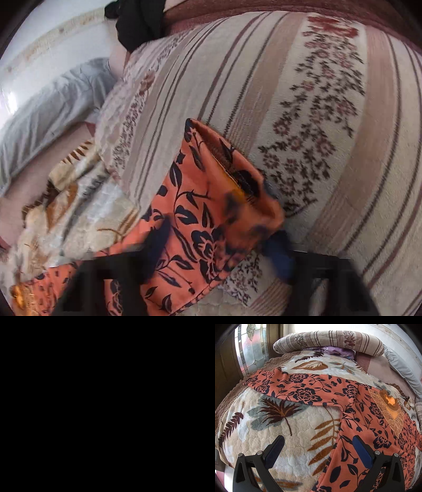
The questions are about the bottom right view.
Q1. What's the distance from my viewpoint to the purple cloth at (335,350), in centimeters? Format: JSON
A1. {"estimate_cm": 35.9}

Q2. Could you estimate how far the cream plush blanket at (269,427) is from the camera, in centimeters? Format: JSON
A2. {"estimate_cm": 14.4}

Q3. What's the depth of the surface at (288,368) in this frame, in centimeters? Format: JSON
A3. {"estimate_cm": 31.0}

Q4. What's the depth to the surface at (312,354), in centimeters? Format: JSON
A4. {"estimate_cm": 42.1}

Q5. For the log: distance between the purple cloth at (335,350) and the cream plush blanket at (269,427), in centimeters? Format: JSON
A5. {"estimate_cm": 50.2}

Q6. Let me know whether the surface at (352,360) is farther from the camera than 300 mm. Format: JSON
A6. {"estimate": true}

